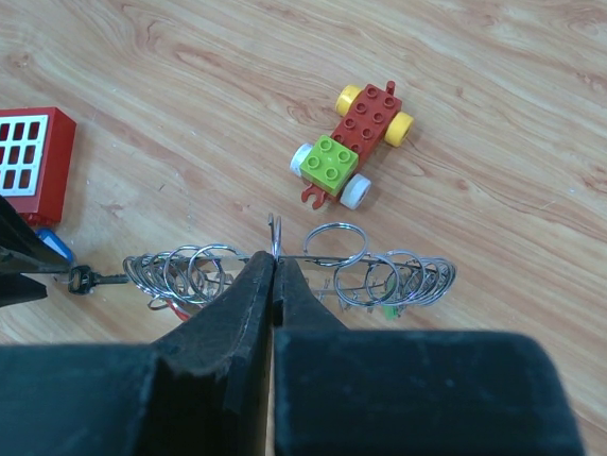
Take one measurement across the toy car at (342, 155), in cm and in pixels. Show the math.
Real size ~ 11.4 cm
Edge pixels: (315, 197), (393, 81)
Size in pixels = sqrt((393 - 315)**2 + (197 - 81)**2) = 140 px
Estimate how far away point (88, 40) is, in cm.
44.9
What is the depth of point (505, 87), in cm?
38.5
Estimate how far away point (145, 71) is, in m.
0.43
